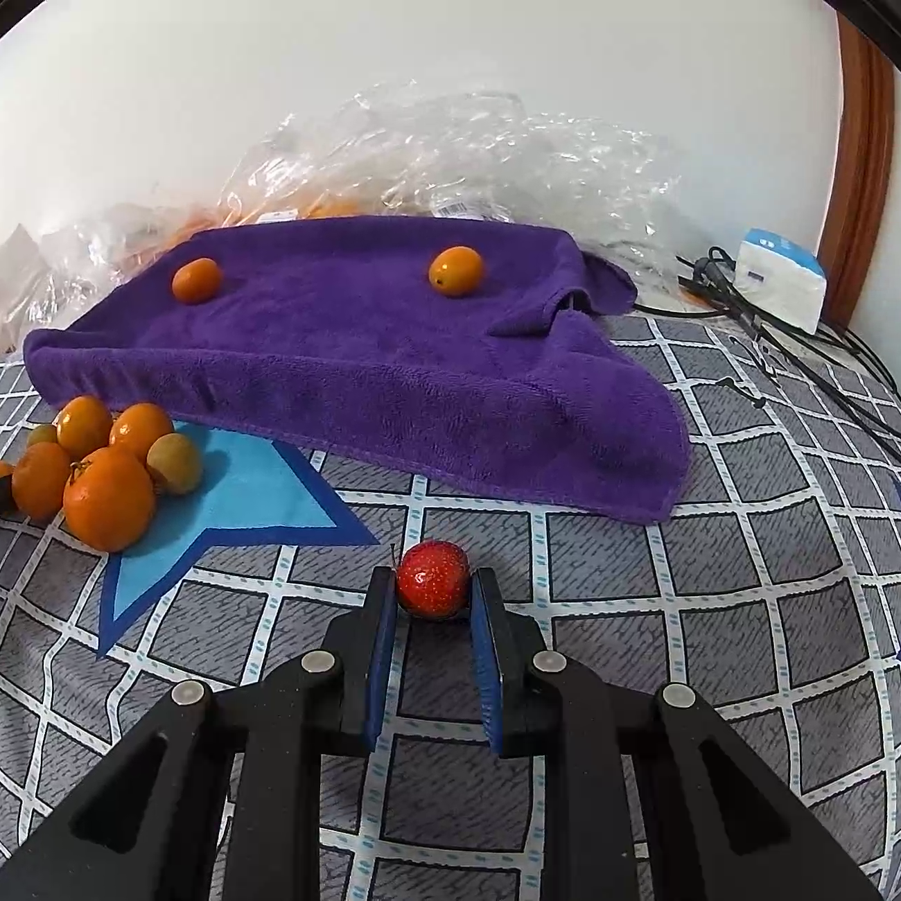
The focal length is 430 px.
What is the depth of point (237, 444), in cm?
17.6
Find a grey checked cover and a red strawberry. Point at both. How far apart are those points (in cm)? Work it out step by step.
Grey checked cover: pixel (777, 592), depth: about 11.1 cm
Red strawberry: pixel (434, 574), depth: about 11.1 cm
Gap in the image plane: about 12.4 cm
Depth gap = 11.1 - 11.1 = 0.0 cm
Straight-line distance = sqrt(gap in the image plane^2 + depth gap^2) = sqrt(12.4^2 + 0.0^2) = 12.4 cm
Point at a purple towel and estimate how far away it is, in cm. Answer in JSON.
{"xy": [326, 342], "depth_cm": 21.8}
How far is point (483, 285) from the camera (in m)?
0.259
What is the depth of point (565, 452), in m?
0.138
